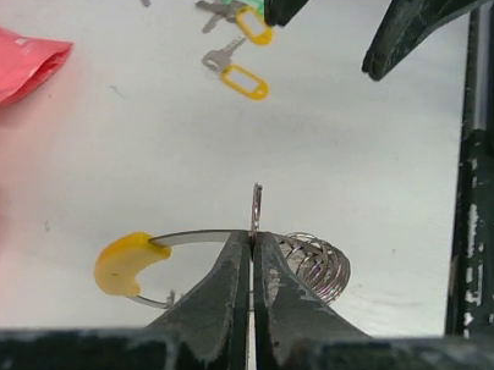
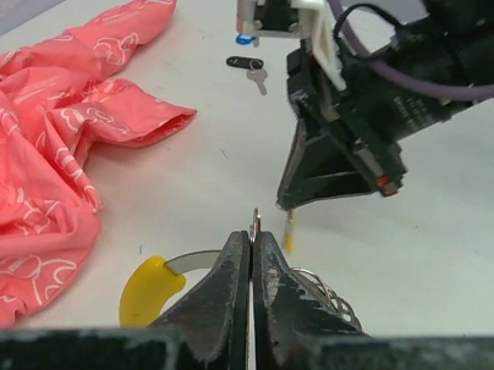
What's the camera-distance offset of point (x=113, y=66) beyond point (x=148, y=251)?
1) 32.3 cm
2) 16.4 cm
2
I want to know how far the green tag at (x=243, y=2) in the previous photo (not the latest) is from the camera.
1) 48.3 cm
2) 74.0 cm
1
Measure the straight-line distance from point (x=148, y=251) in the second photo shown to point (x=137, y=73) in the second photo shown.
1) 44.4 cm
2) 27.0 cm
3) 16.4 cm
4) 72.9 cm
2
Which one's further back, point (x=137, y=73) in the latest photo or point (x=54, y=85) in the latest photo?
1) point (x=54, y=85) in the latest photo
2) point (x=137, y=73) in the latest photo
2
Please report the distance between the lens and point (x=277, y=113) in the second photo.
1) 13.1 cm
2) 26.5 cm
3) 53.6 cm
3
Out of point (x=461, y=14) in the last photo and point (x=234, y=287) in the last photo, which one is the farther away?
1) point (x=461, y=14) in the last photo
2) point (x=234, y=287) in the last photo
1
